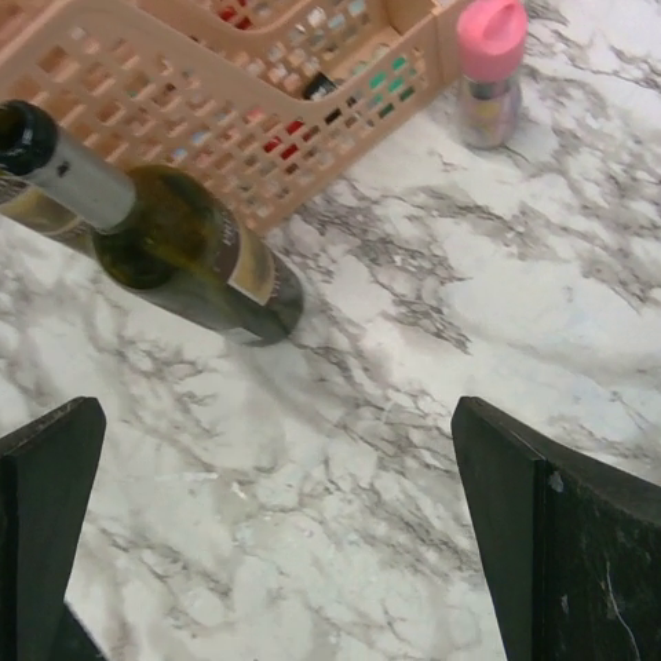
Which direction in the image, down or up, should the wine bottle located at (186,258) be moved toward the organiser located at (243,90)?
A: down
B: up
B
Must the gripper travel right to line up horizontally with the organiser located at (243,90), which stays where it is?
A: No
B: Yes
A
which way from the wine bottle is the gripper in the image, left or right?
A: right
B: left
A
